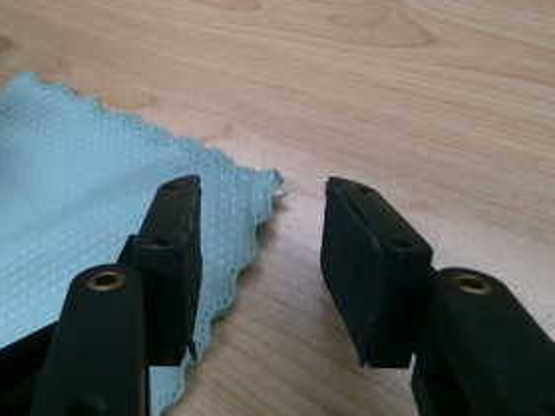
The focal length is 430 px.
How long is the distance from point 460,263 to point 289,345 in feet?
0.16

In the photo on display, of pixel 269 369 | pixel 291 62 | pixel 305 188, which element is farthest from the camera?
pixel 291 62

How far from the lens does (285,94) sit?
0.496 ft

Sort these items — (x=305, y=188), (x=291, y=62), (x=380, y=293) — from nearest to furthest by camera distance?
(x=380, y=293) < (x=305, y=188) < (x=291, y=62)

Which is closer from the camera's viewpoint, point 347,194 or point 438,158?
point 347,194

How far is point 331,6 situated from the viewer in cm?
16.8

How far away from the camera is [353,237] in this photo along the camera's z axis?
3.26 inches

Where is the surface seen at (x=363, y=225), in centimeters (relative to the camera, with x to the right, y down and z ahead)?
(1.5, 0.3, 7.9)

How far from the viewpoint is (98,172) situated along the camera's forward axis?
5.66 inches

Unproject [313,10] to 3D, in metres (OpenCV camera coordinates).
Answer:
(0.014, -0.077, 0.168)

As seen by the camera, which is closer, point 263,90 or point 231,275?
point 231,275

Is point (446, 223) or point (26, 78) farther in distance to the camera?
point (26, 78)

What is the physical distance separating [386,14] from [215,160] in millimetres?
86

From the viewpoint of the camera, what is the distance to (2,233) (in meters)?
0.14

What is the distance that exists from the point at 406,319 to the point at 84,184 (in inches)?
4.46

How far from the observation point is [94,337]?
5.4 centimetres

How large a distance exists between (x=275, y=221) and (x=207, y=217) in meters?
0.02

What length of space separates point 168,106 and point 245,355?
91 mm

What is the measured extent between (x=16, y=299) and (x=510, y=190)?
148 millimetres

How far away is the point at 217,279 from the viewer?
0.12 m

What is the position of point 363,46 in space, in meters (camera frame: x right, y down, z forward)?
(0.030, -0.058, 0.158)

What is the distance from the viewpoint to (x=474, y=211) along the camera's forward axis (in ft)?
0.41

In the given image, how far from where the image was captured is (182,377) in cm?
11.0
